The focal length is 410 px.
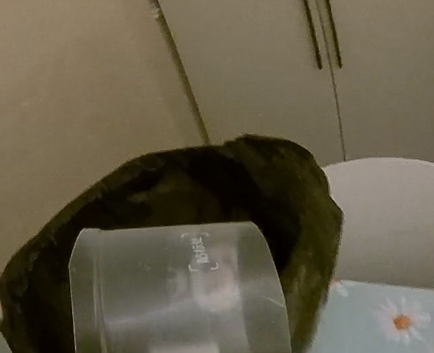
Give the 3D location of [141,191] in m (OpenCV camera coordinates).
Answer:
(-0.074, 0.014, 0.401)

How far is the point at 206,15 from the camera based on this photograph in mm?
1254

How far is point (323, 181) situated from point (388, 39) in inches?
39.46

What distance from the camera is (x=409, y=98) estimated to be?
1.17 metres

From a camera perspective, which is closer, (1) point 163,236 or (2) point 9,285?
(1) point 163,236

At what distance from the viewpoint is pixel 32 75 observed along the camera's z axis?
669mm

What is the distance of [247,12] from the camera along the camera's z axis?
120.1 centimetres

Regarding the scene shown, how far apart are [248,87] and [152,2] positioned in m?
0.42

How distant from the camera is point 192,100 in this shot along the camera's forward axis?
1.45m

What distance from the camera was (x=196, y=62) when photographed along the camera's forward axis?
1373 mm

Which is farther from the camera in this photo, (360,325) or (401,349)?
(360,325)

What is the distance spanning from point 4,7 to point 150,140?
0.47 m

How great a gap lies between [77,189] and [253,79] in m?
0.78

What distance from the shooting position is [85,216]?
14.78 inches

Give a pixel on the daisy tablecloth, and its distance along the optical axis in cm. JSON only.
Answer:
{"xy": [383, 327], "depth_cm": 36.9}

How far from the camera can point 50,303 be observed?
334mm

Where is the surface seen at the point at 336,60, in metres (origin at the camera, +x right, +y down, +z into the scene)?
(0.360, -0.363, 1.195)

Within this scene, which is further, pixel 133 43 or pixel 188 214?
pixel 133 43
